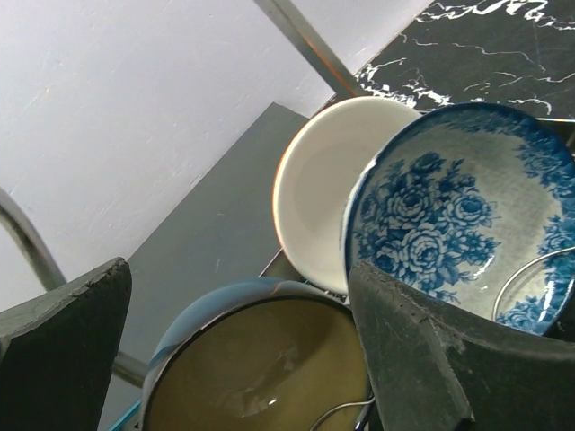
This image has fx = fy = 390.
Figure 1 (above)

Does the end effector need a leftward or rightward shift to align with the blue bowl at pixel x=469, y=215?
Pretty sure it's right.
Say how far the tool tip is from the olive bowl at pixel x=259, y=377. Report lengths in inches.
Looks like 3.8in.
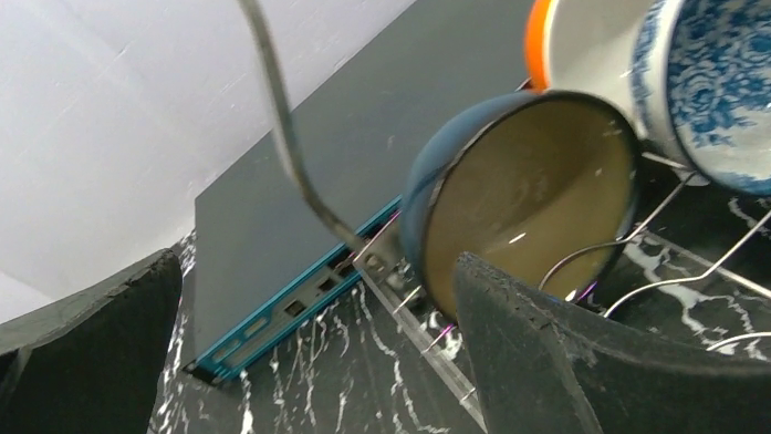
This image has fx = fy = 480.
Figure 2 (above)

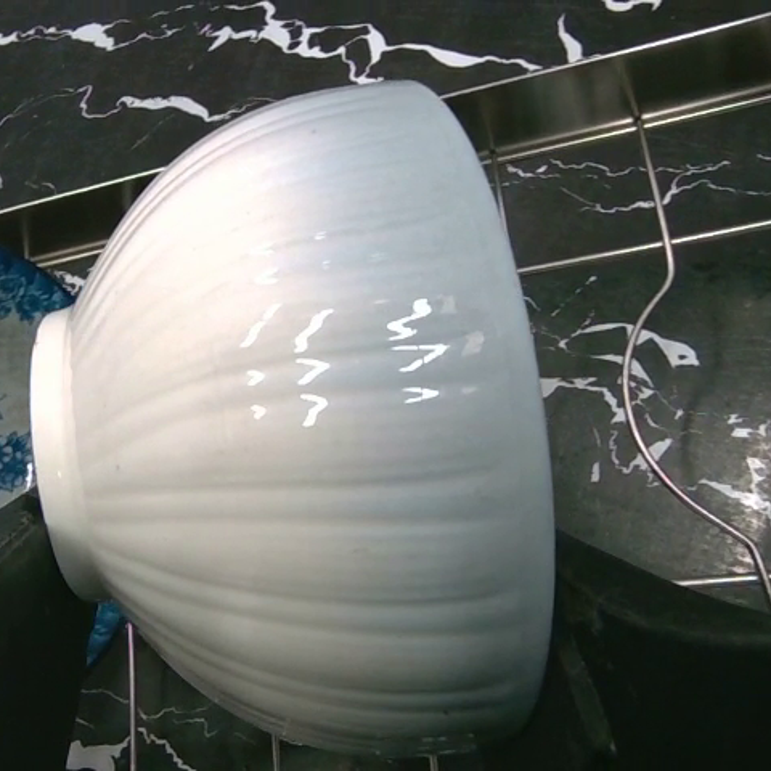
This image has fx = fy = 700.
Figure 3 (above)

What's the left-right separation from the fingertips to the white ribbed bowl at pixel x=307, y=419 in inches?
It's 0.2in to the right.
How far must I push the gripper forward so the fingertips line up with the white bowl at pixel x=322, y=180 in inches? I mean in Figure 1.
3.4in.
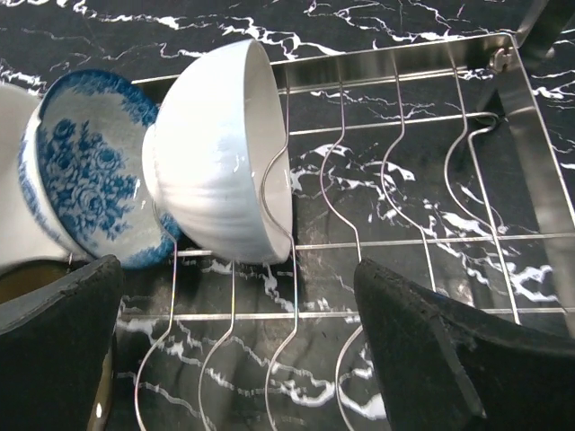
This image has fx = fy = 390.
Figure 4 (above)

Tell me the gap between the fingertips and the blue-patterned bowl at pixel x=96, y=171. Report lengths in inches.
The gap is 6.4in.
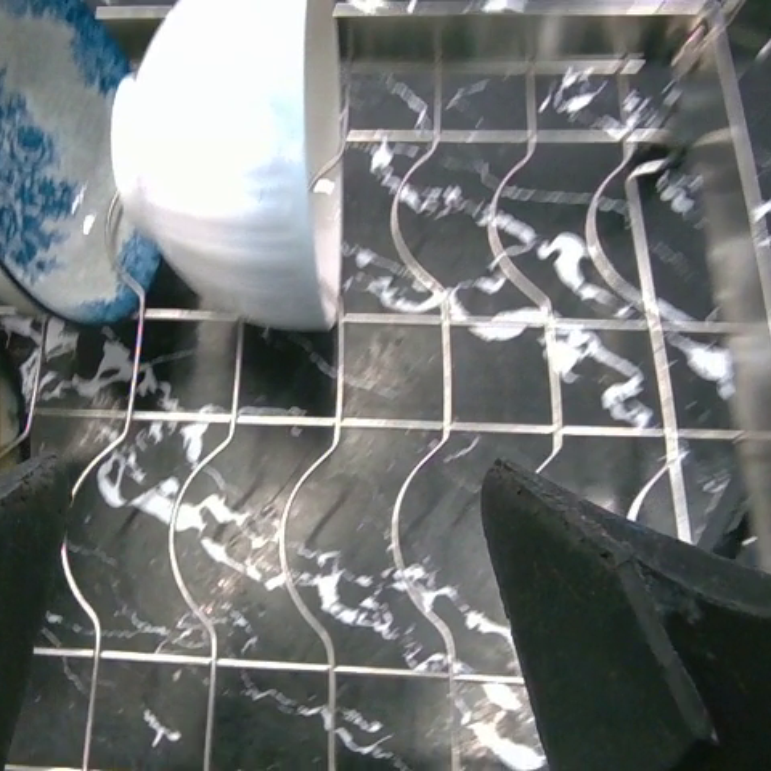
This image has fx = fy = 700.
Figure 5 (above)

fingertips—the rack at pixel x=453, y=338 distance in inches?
About 7.0in straight-line.
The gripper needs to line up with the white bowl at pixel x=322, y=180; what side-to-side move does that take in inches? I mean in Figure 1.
My estimate is 1.9in to the right.
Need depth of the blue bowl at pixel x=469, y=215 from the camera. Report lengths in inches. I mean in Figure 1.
The depth is 8.3in.
